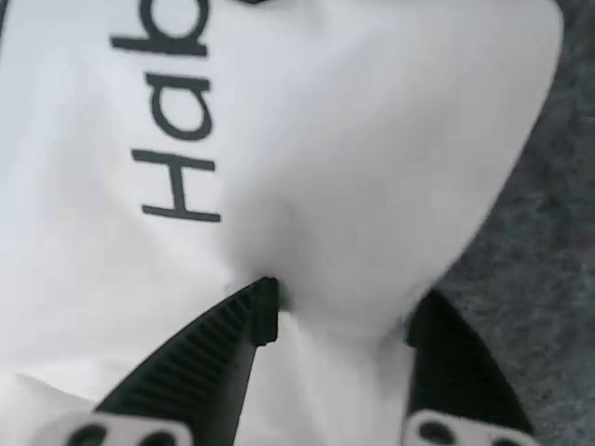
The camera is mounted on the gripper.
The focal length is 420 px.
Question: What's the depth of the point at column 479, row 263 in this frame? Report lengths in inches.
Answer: 4.7

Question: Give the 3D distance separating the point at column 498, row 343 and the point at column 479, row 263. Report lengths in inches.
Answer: 1.2

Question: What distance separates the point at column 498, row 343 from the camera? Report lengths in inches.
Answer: 5.1

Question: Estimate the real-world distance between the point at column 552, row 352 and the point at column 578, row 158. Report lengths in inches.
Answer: 2.5

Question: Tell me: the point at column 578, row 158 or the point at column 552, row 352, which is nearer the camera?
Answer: point at column 578, row 158

